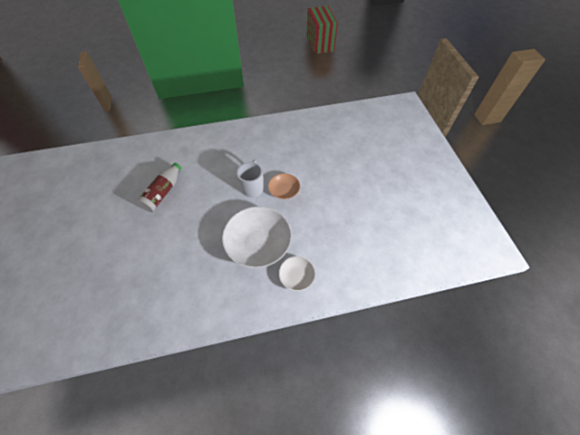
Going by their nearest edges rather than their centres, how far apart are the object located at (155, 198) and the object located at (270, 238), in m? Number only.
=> 0.236
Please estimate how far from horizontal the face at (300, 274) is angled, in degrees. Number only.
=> 1
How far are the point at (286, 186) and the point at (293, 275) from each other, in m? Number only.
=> 0.303
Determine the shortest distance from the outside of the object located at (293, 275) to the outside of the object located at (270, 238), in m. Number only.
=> 0.015
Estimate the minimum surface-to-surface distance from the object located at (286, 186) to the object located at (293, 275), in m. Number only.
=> 0.195
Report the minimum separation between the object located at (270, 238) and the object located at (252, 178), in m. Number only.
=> 0.065
